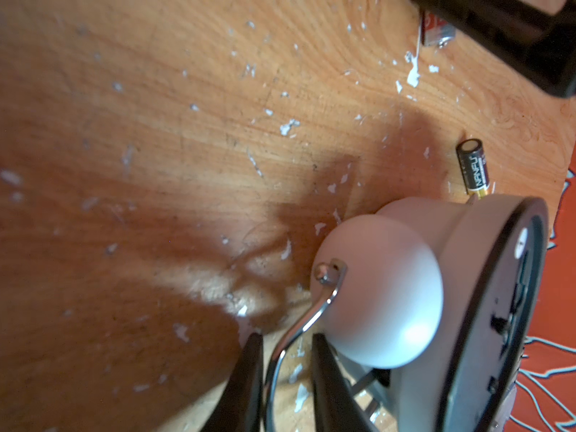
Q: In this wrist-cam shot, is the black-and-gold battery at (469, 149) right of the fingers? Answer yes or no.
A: Yes
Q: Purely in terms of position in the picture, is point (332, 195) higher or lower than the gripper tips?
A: Higher
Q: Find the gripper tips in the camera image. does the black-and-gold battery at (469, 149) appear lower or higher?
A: Higher
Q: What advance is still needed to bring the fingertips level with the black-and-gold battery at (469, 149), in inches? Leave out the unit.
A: 3.8
